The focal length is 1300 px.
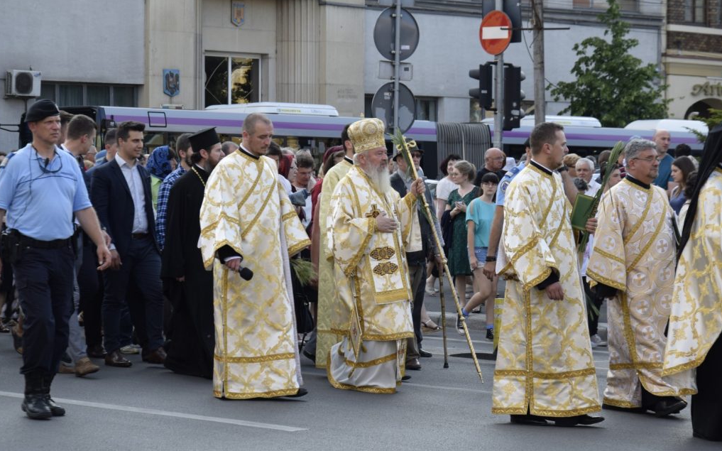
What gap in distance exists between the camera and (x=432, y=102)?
36.1 metres

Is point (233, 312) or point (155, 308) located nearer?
point (233, 312)

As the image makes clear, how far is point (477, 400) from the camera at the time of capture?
9.51 metres

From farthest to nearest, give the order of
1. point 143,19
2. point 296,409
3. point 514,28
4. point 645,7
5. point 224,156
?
point 645,7
point 143,19
point 514,28
point 224,156
point 296,409

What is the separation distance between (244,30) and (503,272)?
2453 centimetres

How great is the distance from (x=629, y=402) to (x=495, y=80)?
403 inches

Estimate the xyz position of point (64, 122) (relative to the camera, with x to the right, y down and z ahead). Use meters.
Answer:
(-2.44, -0.85, 10.71)

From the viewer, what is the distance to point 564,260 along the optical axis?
27.9 ft

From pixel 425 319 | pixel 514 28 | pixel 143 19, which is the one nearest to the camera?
pixel 425 319

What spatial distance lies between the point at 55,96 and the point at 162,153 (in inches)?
672

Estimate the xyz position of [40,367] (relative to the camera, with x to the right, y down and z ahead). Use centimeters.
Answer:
(-203, 90, 822)

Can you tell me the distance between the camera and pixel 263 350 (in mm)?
9200

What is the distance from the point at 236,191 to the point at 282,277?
70 cm

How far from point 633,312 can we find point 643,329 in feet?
0.46

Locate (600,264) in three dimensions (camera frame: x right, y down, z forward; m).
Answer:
(1.65, 0.27, 8.94)

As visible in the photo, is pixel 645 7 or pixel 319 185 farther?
pixel 645 7

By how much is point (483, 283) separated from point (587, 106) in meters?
21.9

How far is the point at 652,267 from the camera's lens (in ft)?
29.3

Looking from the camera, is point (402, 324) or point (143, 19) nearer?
point (402, 324)

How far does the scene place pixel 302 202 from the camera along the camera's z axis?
40.3 ft

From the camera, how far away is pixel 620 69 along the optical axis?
1346 inches

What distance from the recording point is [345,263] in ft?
32.2

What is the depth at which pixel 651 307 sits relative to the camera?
352 inches
